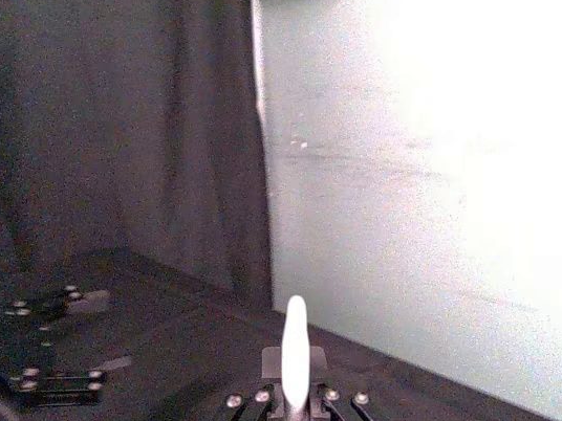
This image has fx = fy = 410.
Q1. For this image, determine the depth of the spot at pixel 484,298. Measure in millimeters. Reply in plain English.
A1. The range from the camera to the spot at pixel 484,298 is 692 millimeters.

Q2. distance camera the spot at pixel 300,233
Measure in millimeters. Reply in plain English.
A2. The distance from the camera to the spot at pixel 300,233 is 897 millimeters.

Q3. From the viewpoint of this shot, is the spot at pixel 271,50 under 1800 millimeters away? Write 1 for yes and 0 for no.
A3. 1

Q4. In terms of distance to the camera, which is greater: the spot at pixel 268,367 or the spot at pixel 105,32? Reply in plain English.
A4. As for the spot at pixel 268,367 and the spot at pixel 105,32, the farther away is the spot at pixel 105,32.

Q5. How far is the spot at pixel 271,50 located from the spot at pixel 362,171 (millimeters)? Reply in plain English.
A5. Measured in 3D, the distance from the spot at pixel 271,50 to the spot at pixel 362,171 is 308 millimeters.

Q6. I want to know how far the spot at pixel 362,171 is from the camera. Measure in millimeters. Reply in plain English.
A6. The distance from the camera to the spot at pixel 362,171 is 771 millimeters.

